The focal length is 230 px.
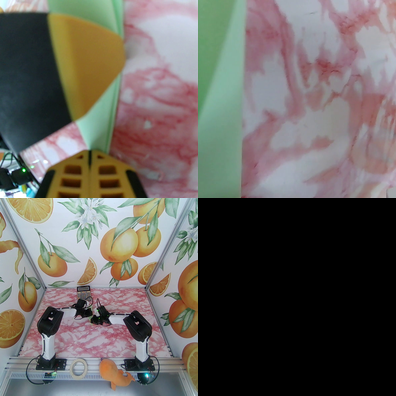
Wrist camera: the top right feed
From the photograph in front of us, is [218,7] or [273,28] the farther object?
[273,28]

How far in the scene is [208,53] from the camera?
0.231 feet

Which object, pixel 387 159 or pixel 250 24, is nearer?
pixel 250 24

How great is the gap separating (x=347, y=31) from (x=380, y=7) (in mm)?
106

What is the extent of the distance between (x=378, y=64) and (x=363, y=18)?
0.046 metres

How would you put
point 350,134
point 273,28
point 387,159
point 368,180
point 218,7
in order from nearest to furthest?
point 218,7 → point 273,28 → point 350,134 → point 368,180 → point 387,159

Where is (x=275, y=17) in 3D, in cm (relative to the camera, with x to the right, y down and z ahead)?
(-0.9, -3.7, 9.8)

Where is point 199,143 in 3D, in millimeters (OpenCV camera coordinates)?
(-32, 15, 69)

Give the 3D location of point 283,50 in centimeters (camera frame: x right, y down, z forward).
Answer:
(-0.6, -2.2, 10.2)

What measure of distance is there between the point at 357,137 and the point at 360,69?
51 millimetres

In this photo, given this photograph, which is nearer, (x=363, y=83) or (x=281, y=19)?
(x=281, y=19)

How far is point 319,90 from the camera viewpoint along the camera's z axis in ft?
0.408

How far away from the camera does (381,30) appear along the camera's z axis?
216 millimetres

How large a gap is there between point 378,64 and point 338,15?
0.262 feet

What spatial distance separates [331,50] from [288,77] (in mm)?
43

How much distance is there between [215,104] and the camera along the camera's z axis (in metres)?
0.074

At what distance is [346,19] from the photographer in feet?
0.498

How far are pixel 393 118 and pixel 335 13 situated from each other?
0.522 feet

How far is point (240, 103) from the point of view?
0.084 metres

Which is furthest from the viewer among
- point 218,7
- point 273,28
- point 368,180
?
point 368,180

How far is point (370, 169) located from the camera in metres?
0.199

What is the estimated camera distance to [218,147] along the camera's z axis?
7.5 centimetres

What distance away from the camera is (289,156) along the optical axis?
0.107 meters
